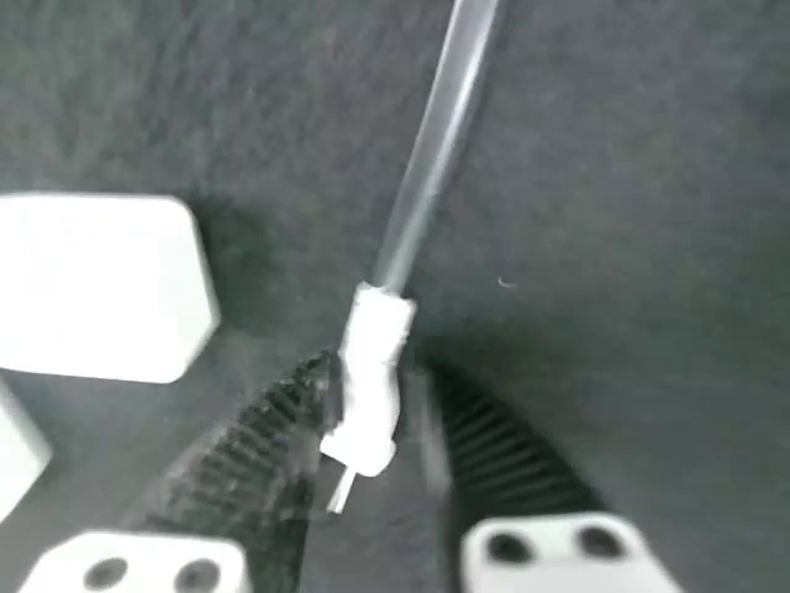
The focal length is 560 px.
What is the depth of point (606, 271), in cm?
11.1
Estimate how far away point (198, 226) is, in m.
0.110
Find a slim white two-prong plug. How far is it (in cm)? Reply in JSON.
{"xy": [369, 394], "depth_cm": 12.1}
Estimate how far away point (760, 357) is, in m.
0.119
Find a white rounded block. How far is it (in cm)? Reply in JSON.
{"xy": [99, 283], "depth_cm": 9.7}
